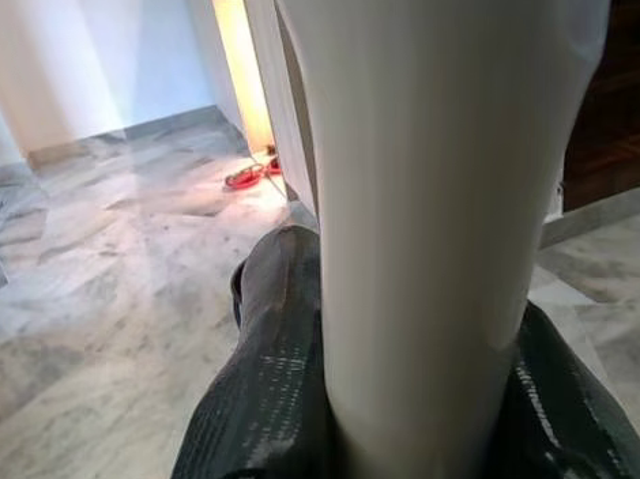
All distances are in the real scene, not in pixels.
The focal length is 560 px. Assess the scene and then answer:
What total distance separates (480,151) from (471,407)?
0.095 ft

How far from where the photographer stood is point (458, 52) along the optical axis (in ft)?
0.190

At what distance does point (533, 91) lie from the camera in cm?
6.1

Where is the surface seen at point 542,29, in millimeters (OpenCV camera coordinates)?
(23, -22, 57)

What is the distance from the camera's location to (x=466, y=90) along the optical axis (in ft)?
0.197

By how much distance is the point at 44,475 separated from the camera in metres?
1.123

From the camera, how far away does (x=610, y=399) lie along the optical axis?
61mm

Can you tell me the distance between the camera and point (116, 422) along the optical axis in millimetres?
1218

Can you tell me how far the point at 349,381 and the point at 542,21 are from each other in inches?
1.69

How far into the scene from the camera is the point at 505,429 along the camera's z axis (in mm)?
60

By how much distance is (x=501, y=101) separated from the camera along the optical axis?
0.061 metres

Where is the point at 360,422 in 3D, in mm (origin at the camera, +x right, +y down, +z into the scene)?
(4, 20, 60)

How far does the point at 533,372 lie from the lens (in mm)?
61

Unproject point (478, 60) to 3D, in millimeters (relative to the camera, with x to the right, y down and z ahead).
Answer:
(17, -19, 58)
